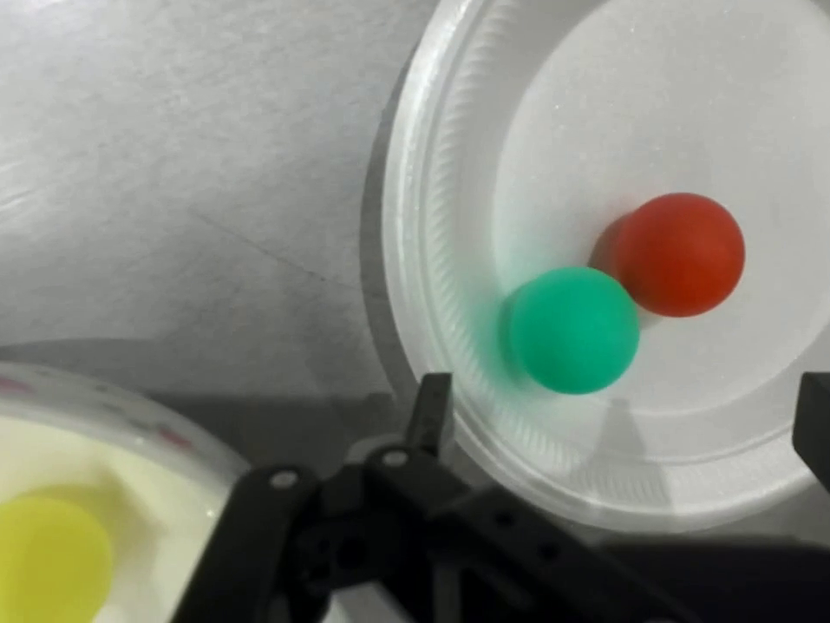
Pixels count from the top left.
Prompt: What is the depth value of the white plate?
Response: about 8.4 in

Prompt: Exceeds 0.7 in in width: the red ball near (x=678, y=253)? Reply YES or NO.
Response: YES

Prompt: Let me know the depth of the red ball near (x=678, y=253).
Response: about 7.6 in

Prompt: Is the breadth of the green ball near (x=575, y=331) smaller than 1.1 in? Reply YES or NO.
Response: NO

